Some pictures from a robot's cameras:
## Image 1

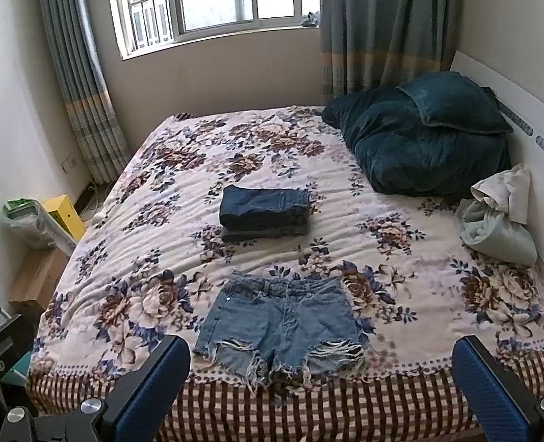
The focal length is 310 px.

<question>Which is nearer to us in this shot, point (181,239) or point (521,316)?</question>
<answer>point (521,316)</answer>
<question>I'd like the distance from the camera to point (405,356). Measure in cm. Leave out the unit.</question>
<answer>72.3</answer>
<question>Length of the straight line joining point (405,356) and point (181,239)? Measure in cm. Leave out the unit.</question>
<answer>86.4</answer>
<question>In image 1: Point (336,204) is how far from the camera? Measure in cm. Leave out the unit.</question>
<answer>120.2</answer>
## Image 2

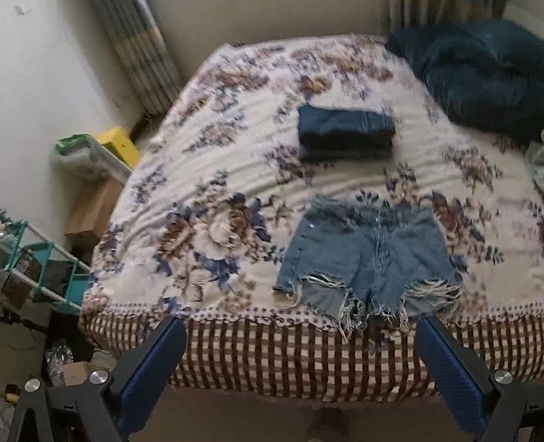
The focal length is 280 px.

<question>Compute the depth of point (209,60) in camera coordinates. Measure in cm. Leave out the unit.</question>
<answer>156.2</answer>
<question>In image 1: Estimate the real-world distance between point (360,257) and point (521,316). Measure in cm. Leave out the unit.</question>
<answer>58.0</answer>
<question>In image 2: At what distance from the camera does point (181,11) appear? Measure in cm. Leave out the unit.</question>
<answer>155.1</answer>
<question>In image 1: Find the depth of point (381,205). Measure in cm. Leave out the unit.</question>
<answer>117.5</answer>
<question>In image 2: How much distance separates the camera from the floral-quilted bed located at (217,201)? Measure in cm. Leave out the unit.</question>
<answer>86.7</answer>
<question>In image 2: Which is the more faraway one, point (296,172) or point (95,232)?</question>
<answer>point (95,232)</answer>
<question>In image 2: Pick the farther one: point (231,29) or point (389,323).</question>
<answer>point (231,29)</answer>
